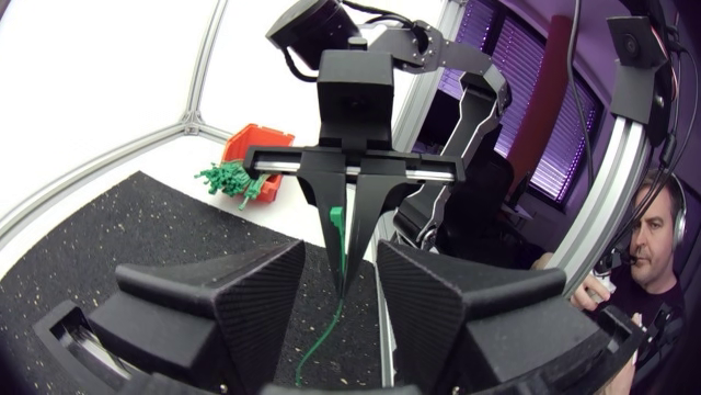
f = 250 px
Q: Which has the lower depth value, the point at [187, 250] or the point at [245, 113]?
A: The point at [187, 250].
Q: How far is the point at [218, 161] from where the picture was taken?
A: About 0.673 meters.
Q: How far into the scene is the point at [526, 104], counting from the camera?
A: About 2.177 meters.
